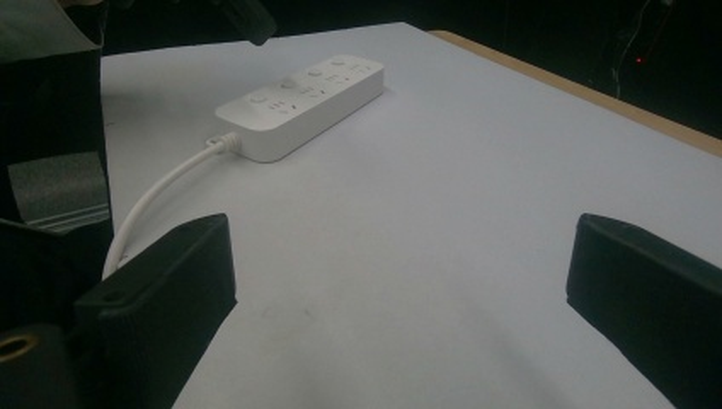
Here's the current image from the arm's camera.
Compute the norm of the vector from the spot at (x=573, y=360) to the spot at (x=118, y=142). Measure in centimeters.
37.8 centimeters.
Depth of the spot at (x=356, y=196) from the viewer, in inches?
11.1 inches.
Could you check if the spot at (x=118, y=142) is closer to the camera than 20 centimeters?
No.
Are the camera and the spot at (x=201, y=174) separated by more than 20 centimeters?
Yes.
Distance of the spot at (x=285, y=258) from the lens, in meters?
0.232 meters.
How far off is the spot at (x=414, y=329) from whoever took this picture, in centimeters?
19.6 centimeters.
